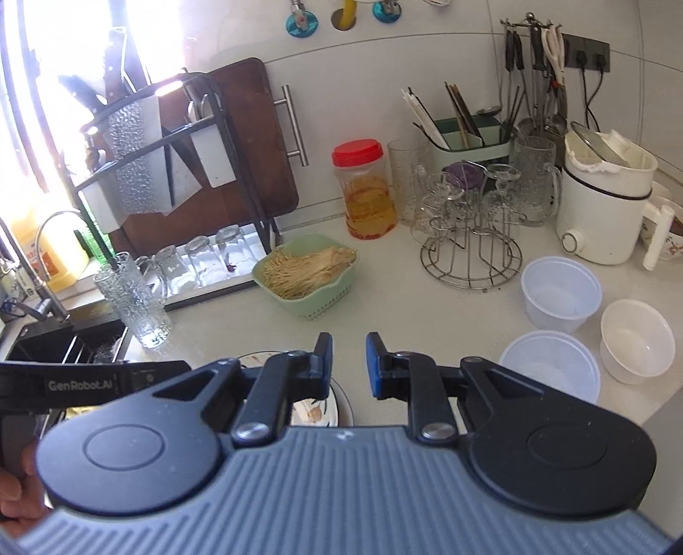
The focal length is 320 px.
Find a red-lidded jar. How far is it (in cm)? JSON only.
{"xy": [367, 192], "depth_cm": 54.8}
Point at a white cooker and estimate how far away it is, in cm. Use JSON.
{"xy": [606, 205], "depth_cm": 33.9}
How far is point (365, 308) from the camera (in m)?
0.450
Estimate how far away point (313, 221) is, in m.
0.673
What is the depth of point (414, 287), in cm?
46.2
